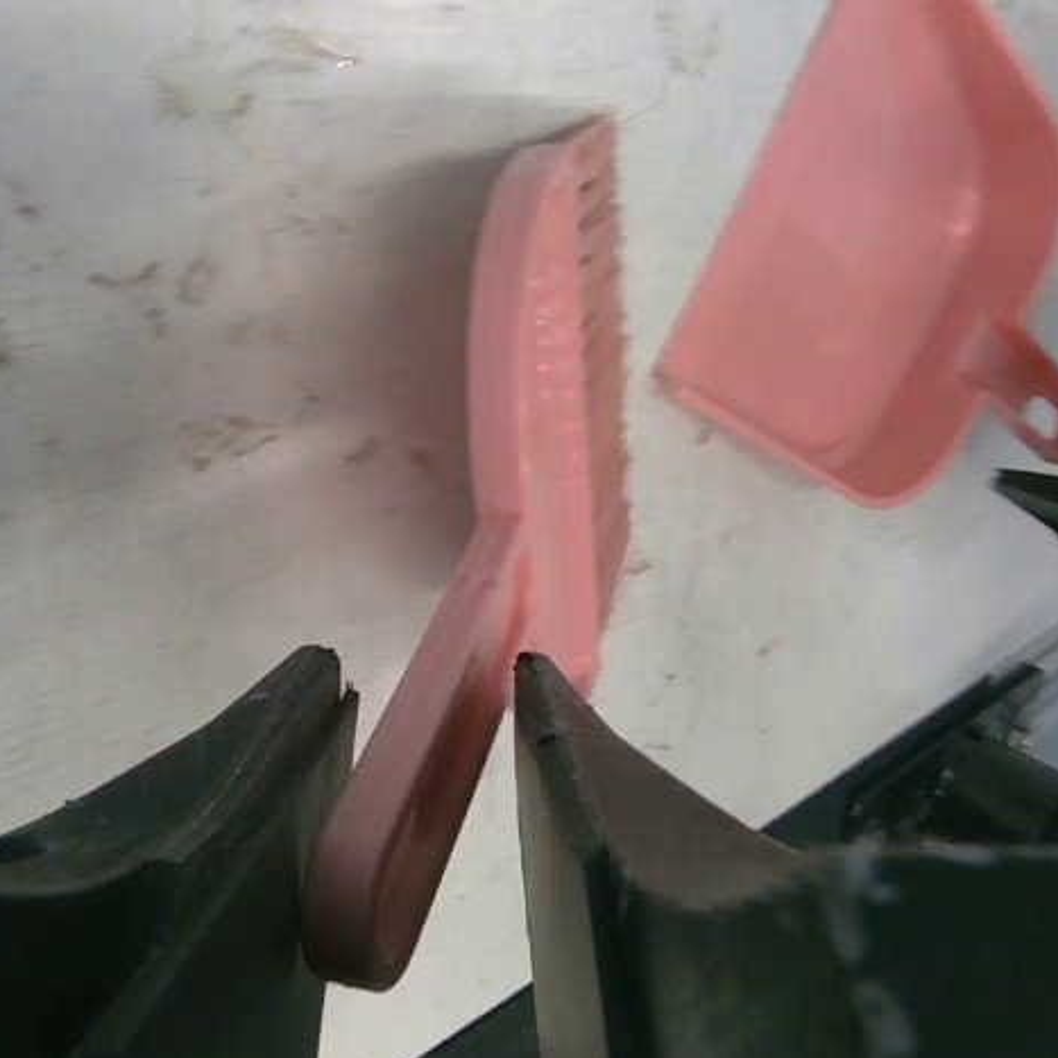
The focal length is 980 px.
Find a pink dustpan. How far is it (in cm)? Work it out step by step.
Position in the image: (848, 345)
Edge pixels: (836, 488), (1033, 84)
Size in pixels = sqrt((1033 - 836)^2 + (488 - 84)^2) = 449 px
True size: about 14.1 cm
Depth = focal length * true size / size in pixels = 980 * 14.1 / 449 = 30.8 cm
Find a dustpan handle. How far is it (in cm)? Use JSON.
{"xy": [1002, 350], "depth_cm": 33.5}
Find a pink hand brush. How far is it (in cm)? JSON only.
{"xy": [526, 277], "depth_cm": 17.1}
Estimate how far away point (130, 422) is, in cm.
18.7
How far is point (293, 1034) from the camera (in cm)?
11.5
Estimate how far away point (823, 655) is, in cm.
40.3
